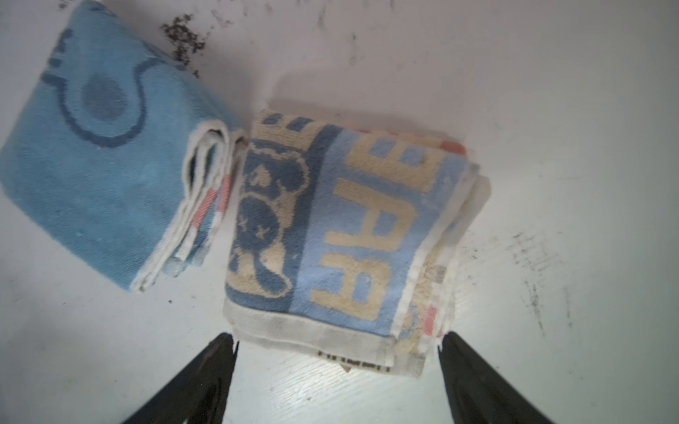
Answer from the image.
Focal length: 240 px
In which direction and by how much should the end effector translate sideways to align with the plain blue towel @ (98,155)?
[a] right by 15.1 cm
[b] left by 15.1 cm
[b]
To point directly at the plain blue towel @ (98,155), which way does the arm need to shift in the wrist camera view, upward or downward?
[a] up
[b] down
[a]
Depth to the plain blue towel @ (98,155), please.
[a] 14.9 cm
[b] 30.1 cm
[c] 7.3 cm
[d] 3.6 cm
[a]
